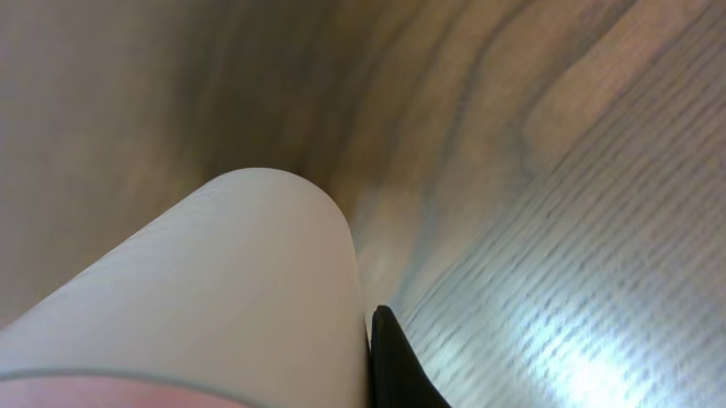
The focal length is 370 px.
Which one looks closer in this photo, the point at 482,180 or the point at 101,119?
the point at 482,180

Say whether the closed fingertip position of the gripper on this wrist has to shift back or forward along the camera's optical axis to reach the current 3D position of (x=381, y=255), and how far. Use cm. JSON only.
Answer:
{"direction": "forward", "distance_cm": 4.7}

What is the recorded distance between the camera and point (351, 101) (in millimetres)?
132

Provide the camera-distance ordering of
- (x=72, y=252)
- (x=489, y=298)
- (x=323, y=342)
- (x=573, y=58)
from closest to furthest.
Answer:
(x=323, y=342)
(x=573, y=58)
(x=489, y=298)
(x=72, y=252)

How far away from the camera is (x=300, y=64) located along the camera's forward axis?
0.435ft

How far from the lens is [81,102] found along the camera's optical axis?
151 millimetres

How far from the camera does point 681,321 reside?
0.128 metres

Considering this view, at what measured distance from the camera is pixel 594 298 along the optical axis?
13.1 centimetres

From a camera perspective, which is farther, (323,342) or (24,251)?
(24,251)

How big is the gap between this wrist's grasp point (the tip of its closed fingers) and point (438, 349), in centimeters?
6.4

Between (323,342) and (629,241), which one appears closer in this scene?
(323,342)

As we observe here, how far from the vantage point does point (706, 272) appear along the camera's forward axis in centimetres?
12.3

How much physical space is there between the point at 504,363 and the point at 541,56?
0.369 feet

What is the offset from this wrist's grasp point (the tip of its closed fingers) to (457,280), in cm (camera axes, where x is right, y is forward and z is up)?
(3.7, 4.4, 0.5)

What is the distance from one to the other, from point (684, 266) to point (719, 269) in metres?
0.010

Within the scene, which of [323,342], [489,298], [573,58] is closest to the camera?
[323,342]

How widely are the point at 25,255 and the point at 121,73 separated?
0.337 feet

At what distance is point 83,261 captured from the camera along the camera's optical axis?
167 mm

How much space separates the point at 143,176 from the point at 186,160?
0.072 feet

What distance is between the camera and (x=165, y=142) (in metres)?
0.148

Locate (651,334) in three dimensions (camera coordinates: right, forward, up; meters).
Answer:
(0.105, 0.130, -0.047)

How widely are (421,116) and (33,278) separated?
19.5cm

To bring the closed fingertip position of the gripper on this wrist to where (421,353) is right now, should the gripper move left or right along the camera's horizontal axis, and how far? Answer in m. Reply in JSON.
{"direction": "right", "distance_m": 0.025}

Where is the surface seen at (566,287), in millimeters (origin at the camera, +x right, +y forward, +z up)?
(75, 132, -31)

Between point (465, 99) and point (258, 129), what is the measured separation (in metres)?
0.077

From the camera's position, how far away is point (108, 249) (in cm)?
16.3

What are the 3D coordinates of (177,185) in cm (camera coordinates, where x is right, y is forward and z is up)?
(-7.5, 15.1, 0.7)
